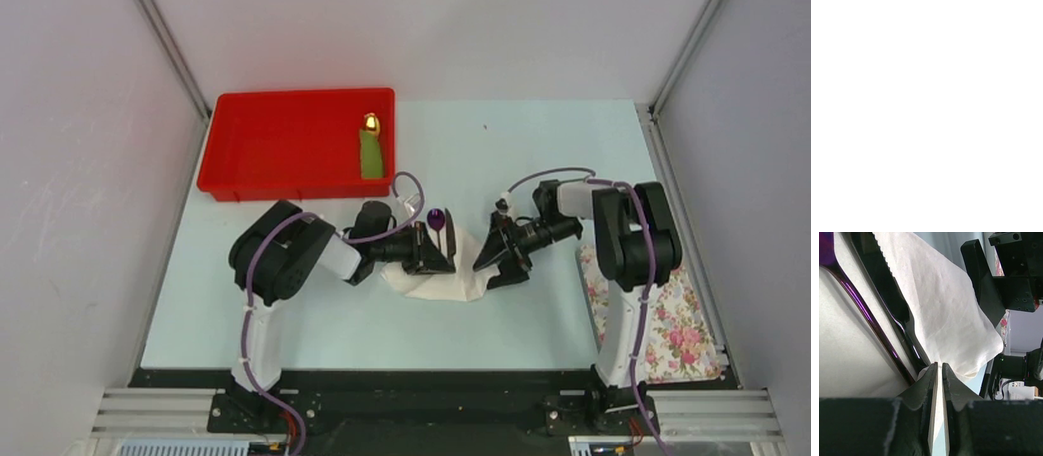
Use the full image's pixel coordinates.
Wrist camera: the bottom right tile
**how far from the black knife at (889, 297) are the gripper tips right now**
roughly 6.8 centimetres

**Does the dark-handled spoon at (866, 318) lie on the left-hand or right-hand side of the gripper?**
left

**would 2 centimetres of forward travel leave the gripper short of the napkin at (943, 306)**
yes

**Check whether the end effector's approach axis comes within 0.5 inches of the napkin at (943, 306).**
no

